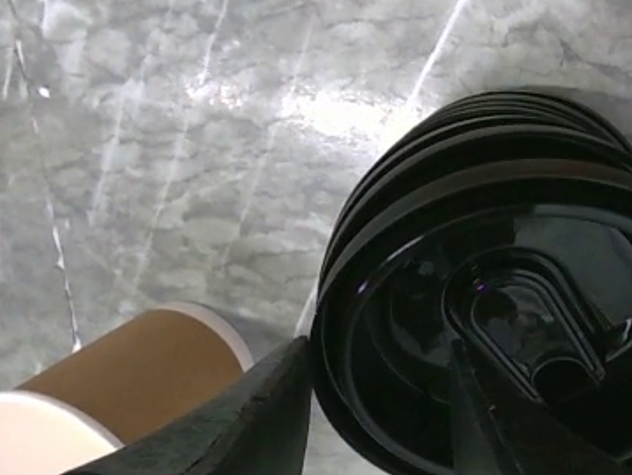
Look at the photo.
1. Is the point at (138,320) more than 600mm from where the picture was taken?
No
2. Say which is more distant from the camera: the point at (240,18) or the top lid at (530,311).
The point at (240,18)
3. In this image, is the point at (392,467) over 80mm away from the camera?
Yes
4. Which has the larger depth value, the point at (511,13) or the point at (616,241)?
The point at (511,13)
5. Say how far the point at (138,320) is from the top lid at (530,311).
About 204mm
